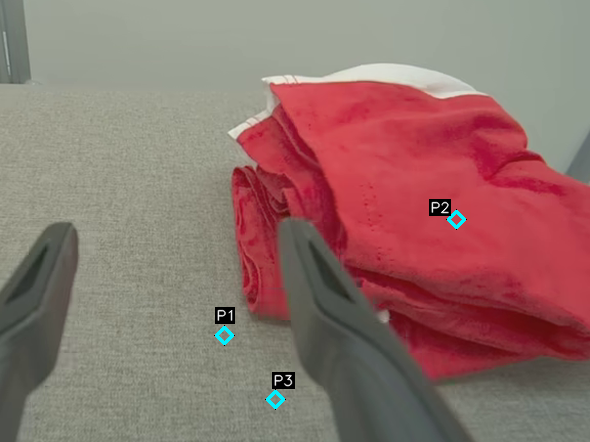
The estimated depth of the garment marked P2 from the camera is 23.1 centimeters.
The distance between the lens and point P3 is 21.1 centimeters.
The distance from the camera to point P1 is 22.7 centimeters.
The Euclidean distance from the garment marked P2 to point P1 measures 10.8 centimeters.
